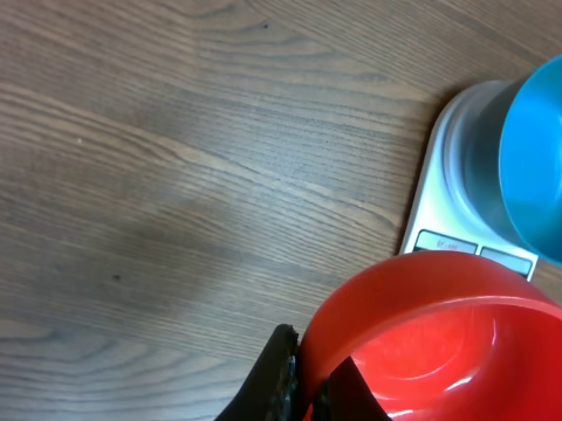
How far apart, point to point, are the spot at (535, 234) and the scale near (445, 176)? about 9.9cm
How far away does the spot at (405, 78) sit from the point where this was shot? about 34.9cm
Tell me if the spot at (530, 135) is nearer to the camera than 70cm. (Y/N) Y
